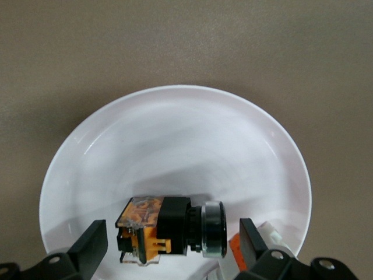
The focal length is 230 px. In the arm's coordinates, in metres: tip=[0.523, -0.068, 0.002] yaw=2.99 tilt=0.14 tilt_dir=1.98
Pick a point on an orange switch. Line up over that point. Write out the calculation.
Orange switch: pixel (170, 228)
Spot straight below the gripper: (172, 222)
Offset right in the image ≈ -0.002 m
Offset up in the image ≈ 0.011 m, after correcting for the viewing angle (in raw pixels, the point is below the landing spot)
Image right, in the arm's axes = (cos(yaw), sin(yaw)) = (cos(2.99), sin(2.99)) = (-0.989, 0.151)
Image up, in the arm's axes = (-sin(yaw), cos(yaw)) = (-0.151, -0.989)
Move = offset right · image right + offset up · image up = -0.002 · (-0.989, 0.151) + 0.011 · (-0.151, -0.989) = (0.000, -0.011) m
Goal = tip + move = (0.523, -0.068) + (0.000, -0.011) = (0.523, -0.079) m
Distance to move = √(0.000² + (-0.011)²) = 0.011 m
Lined up to begin with (within 0.02 m)? 0.011 < 0.02, so yes
